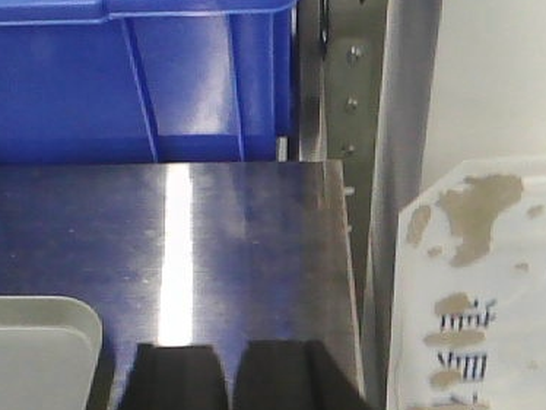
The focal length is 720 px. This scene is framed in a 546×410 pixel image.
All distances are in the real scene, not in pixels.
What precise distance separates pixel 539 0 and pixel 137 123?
1.295ft

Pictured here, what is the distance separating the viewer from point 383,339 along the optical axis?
0.95 m

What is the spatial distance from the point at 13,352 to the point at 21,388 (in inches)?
1.01

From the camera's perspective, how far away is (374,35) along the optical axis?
0.61 metres

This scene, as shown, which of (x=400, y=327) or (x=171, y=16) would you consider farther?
(x=400, y=327)

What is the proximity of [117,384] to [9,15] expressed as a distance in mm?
230

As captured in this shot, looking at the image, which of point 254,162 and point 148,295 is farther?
point 254,162

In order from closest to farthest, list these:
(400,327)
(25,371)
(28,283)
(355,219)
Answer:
(25,371)
(28,283)
(355,219)
(400,327)

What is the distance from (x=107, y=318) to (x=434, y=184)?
1.529 feet

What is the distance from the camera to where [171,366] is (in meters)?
0.10

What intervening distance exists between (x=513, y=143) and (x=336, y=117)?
9.07 inches

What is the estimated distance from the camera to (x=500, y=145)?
771 millimetres

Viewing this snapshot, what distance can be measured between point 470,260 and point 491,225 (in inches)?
2.00

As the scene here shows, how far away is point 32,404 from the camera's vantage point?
0.35m

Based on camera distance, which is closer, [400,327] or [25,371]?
[25,371]

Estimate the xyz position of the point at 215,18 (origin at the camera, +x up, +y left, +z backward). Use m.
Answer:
(0.117, 0.036, -0.450)

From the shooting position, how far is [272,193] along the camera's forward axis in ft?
1.58

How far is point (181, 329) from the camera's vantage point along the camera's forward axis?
39.5 centimetres

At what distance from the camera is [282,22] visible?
48.1cm

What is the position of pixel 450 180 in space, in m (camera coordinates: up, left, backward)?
(0.026, -0.186, -0.775)

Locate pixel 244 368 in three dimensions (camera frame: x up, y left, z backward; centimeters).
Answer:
(-2.4, 0.4, -10.7)

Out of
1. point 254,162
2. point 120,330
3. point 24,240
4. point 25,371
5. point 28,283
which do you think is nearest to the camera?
point 25,371

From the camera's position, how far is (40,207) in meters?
0.48
